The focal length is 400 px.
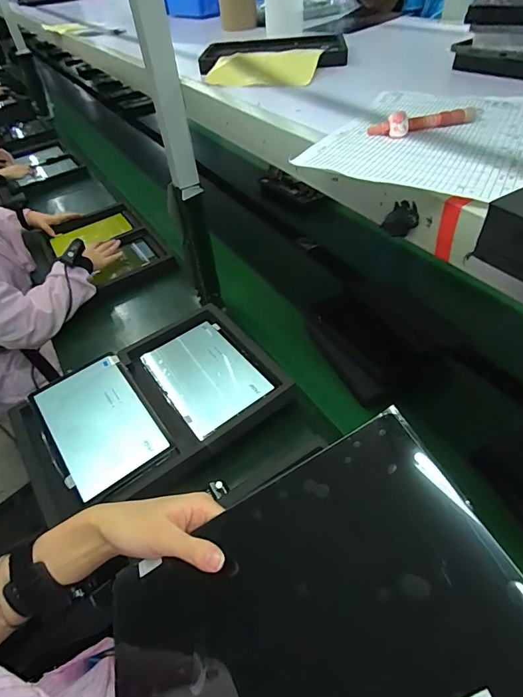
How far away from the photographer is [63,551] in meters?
0.327

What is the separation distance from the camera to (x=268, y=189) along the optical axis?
146.3 cm

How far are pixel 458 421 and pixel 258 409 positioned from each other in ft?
1.118

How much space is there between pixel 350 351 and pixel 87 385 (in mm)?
495

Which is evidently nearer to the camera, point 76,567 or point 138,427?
point 76,567

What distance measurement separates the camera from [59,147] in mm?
1948

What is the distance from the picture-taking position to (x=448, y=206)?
31.6 cm

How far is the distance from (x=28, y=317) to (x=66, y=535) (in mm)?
720

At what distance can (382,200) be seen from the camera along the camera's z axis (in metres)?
0.373

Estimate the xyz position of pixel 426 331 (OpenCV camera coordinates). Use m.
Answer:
(0.307, -0.032, 0.743)

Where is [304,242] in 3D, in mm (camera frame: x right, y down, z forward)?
(126, -308, 1158)

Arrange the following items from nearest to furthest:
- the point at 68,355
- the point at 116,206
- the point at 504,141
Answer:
the point at 504,141
the point at 68,355
the point at 116,206

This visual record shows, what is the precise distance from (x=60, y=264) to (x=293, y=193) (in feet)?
2.601

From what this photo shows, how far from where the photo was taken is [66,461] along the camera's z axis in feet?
2.136

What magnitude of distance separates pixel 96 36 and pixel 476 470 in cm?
156.4

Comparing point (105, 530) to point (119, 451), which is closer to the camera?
point (105, 530)

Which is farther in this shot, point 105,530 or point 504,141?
point 504,141

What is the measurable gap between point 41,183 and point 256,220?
3.095 ft

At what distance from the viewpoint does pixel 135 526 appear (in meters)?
0.310

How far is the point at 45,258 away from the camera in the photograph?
136.4 cm

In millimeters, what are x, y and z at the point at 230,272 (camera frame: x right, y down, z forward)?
(-84, -206, 1090)

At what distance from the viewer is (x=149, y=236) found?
4.089 ft

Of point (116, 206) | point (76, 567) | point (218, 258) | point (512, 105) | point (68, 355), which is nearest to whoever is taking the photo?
point (76, 567)
